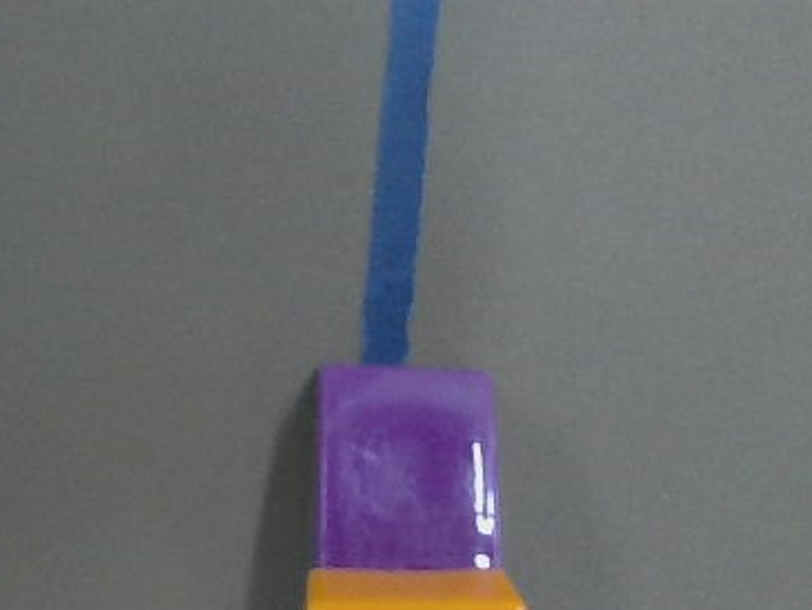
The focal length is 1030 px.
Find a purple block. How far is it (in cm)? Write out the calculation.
Pixel: (408, 486)
Edges: (320, 466), (496, 469)
Apparent size = √((496 - 320)² + (469 - 466)²) = 176 px
Real size ≈ 3.1 cm
Depth = focal length × real size / apparent size = 1030 × 3.1 / 176 = 18.1 cm
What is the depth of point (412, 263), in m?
0.206
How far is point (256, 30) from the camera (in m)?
0.205
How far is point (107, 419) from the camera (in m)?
0.203
